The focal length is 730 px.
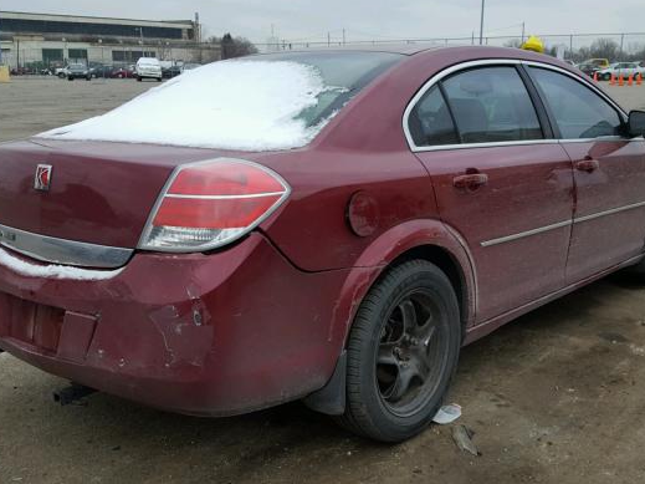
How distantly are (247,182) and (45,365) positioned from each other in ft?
3.34

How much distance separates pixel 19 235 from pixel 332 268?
119 centimetres

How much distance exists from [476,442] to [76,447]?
166cm

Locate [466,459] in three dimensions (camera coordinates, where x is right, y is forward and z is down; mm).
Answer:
(574, 2876, 866)

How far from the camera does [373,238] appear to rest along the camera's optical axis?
269cm

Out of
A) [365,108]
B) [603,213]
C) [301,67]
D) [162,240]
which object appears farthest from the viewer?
[603,213]

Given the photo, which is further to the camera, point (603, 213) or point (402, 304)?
point (603, 213)

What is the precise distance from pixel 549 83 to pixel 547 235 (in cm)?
88

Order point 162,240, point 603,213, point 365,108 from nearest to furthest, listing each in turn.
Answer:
1. point 162,240
2. point 365,108
3. point 603,213

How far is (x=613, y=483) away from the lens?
2691 mm

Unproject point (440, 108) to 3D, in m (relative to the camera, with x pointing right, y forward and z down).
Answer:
(0.52, 3.18, -0.58)

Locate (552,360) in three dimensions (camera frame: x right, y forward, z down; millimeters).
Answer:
(1231, 3859, 632)

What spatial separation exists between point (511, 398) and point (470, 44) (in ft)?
5.70

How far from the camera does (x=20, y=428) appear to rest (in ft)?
10.5

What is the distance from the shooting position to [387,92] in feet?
9.68

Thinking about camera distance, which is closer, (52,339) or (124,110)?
(52,339)

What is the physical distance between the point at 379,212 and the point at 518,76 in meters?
1.45

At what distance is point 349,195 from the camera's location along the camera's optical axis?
8.56 feet

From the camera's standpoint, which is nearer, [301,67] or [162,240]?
[162,240]

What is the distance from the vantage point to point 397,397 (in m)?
3.05

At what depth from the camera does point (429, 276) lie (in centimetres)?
294

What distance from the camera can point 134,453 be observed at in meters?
2.99

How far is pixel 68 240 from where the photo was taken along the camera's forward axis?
2.57m
